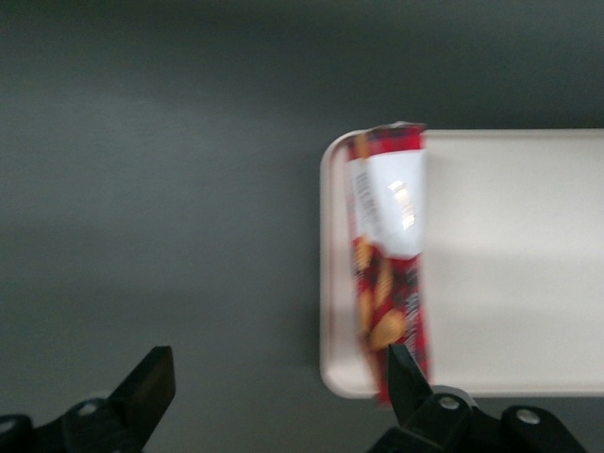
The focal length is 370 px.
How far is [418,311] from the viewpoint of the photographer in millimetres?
279

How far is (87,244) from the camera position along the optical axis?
14.51 inches

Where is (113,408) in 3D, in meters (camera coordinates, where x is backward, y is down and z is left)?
(-0.106, 0.052, 0.056)

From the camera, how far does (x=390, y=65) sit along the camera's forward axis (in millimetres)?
350

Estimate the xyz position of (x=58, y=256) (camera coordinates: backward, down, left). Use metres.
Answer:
(-0.370, 0.025, 0.251)

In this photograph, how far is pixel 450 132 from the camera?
0.354m

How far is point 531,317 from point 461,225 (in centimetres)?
12.3

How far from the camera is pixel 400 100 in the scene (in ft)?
1.161

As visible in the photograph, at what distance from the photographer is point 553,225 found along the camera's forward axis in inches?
14.38

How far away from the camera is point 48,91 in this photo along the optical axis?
1.158 feet

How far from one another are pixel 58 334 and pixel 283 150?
0.992 feet

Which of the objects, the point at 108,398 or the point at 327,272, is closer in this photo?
the point at 108,398

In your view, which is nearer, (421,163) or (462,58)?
(421,163)

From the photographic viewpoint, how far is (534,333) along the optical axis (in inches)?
14.82

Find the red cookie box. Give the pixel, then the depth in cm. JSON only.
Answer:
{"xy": [390, 260], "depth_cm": 27.5}

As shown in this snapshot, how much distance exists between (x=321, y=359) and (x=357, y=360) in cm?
3.7

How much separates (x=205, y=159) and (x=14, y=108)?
0.191 m

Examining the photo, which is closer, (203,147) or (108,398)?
(108,398)
